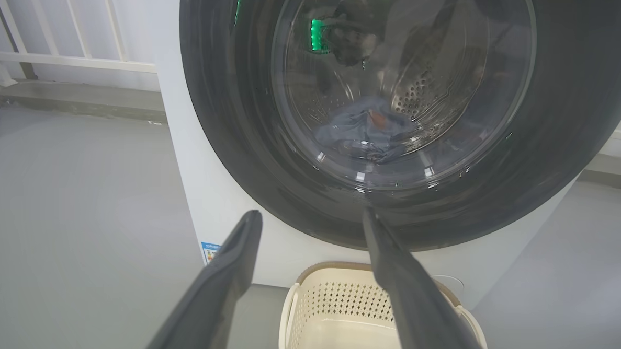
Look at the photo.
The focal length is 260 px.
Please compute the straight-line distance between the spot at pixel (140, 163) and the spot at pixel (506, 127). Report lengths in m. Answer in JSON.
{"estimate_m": 1.091}
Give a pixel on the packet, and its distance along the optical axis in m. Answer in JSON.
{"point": null, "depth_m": null}
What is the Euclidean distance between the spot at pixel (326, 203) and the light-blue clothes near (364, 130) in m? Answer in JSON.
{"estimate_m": 0.138}
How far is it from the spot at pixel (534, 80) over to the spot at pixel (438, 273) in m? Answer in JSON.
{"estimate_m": 0.361}
